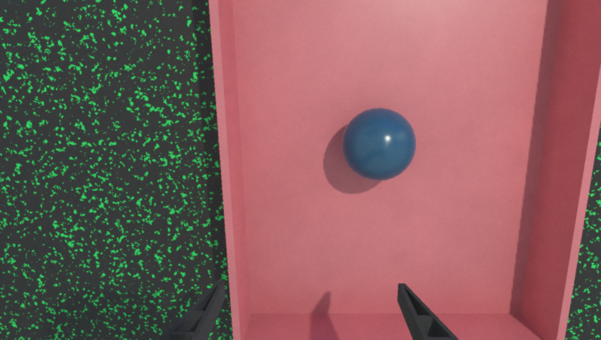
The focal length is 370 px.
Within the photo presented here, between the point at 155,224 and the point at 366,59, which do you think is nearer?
the point at 366,59

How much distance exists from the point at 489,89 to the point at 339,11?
0.091 m

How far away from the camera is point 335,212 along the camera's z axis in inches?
8.56

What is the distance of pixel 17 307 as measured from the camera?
0.795ft

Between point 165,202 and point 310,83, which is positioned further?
point 165,202

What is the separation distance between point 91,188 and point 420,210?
197mm

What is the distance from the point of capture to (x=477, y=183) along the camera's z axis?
0.692ft

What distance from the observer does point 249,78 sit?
20.1 cm

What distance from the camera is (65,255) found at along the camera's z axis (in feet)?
0.763

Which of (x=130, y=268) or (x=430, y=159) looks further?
(x=130, y=268)

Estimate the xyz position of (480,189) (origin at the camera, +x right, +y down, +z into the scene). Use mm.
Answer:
(104, 11, 212)

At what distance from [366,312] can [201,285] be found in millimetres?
106

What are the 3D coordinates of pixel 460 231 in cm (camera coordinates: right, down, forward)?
(9.5, 3.7, 21.8)

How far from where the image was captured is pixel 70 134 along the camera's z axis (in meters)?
0.215

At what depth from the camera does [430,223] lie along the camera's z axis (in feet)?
0.713

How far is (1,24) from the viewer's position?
20.1 centimetres

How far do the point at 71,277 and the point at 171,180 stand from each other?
9.6 cm

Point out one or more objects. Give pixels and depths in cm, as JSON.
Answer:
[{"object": "ball", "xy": [378, 144], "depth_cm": 17.0}, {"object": "tray", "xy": [461, 187], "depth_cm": 21.2}]
